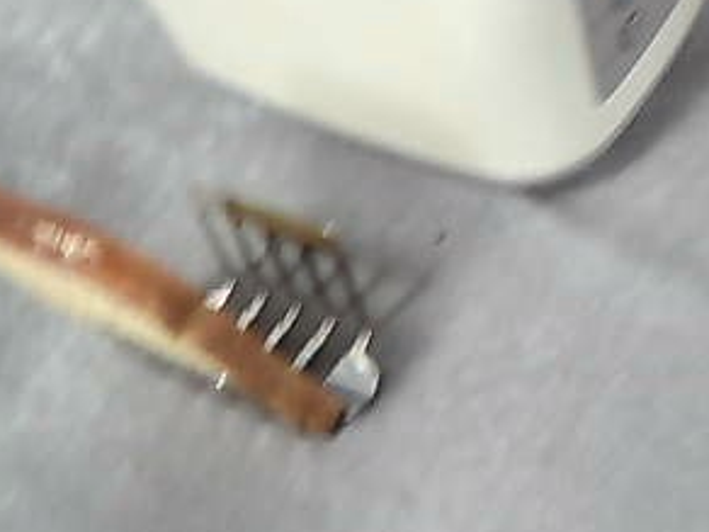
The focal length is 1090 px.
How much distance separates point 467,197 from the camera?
482 millimetres

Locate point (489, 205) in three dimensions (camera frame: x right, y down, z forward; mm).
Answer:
(58, -26, 477)

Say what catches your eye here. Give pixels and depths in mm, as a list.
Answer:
- bread [127,297]: 349 mm
- rack [299,309]: 477 mm

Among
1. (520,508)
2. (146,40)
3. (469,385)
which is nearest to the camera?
(520,508)

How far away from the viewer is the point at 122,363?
0.491m

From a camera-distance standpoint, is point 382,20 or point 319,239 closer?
point 382,20

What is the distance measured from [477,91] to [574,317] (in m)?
0.096

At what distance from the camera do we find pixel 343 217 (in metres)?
0.499

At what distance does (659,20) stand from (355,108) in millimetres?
129

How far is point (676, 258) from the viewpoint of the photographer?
43.3 cm

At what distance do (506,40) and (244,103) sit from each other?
19.8 cm

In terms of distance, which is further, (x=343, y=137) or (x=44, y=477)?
(x=343, y=137)

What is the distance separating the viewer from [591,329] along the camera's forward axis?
42.7cm

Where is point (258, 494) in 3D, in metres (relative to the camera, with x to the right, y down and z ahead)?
(-0.039, 0.091, 0.433)

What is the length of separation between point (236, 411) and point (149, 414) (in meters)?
0.041

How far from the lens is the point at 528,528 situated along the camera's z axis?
38.9 centimetres

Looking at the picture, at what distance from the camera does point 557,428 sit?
0.408 metres

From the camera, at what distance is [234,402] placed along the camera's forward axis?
1.511 ft
